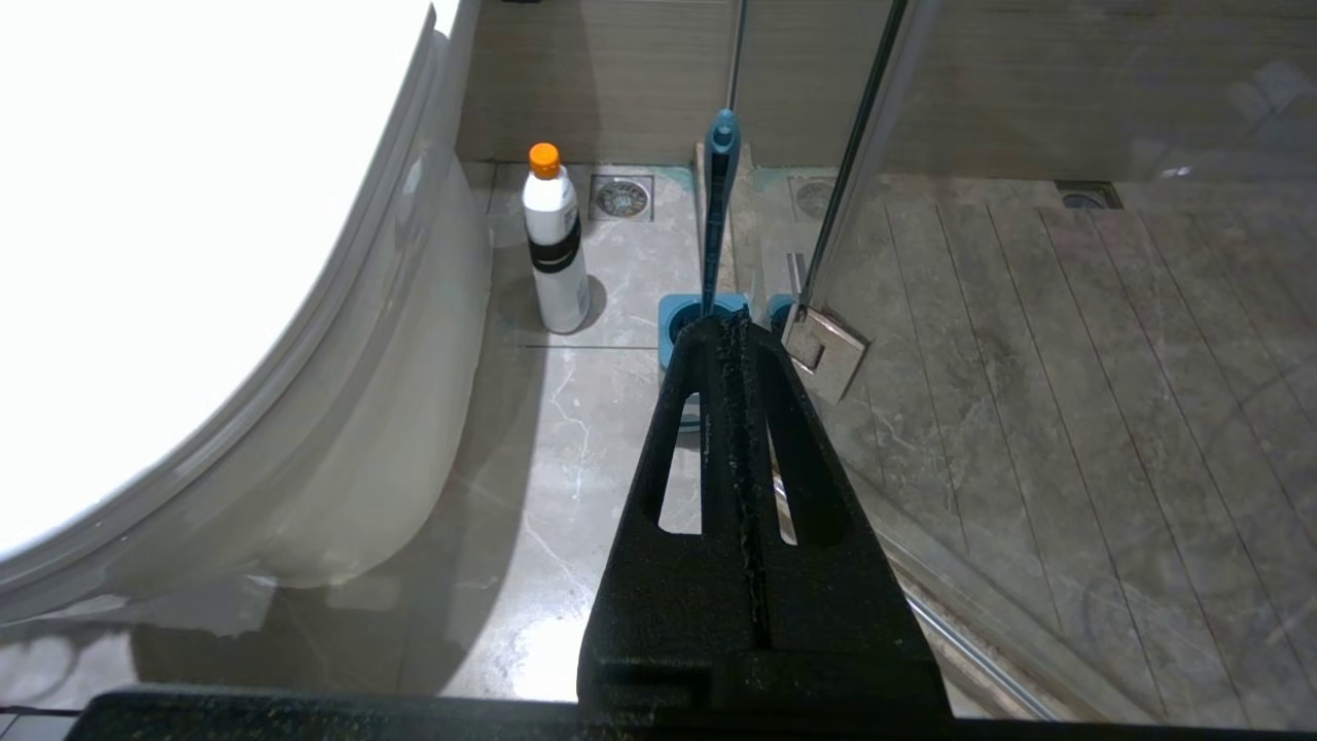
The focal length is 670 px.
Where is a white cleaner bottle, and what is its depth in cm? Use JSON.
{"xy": [546, 193], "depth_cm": 68.1}
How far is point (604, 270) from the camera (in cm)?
89.8
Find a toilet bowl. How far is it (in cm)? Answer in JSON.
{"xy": [240, 374], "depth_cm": 33.9}
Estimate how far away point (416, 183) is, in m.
0.486
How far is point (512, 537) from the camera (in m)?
0.713
